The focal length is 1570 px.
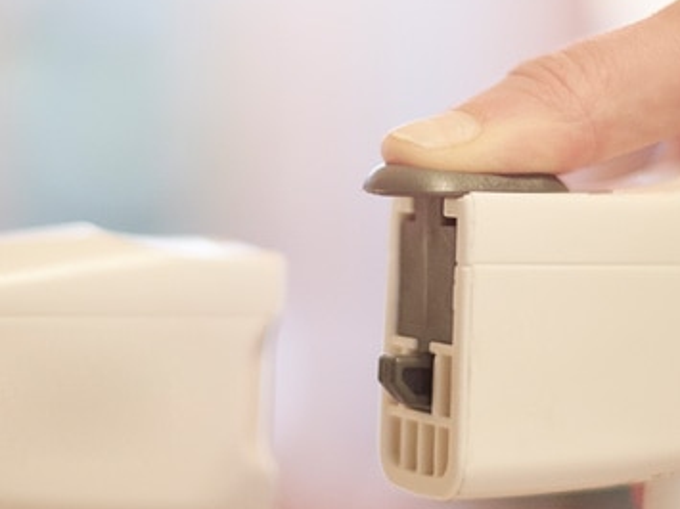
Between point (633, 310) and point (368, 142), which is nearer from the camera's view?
point (633, 310)

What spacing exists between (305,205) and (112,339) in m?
2.00

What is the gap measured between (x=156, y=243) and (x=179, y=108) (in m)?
1.98

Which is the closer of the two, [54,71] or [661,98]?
[661,98]

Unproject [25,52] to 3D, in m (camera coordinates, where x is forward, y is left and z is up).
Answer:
(2.22, 0.44, 0.28)

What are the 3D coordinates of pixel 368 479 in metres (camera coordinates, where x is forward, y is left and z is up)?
(2.03, -0.04, -0.29)

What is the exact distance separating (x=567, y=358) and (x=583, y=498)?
1.51 meters

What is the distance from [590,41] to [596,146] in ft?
0.09

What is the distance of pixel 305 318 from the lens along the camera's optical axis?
226cm

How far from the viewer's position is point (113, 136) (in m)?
2.32

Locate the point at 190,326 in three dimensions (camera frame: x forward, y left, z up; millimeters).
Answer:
(349, 33, -16)

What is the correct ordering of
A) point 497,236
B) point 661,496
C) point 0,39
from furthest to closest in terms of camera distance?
point 0,39, point 661,496, point 497,236

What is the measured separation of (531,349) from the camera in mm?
331

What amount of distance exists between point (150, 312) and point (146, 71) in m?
2.03

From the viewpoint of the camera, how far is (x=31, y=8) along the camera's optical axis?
2264mm

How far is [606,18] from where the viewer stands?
2.24m

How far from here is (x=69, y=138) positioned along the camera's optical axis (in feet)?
7.53

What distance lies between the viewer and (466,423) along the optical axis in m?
0.33

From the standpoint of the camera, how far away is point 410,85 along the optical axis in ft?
7.68

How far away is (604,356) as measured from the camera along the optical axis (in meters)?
0.35

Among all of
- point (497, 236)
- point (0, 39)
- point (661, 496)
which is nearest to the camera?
point (497, 236)

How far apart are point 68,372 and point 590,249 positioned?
12 cm

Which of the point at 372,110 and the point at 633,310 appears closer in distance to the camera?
the point at 633,310
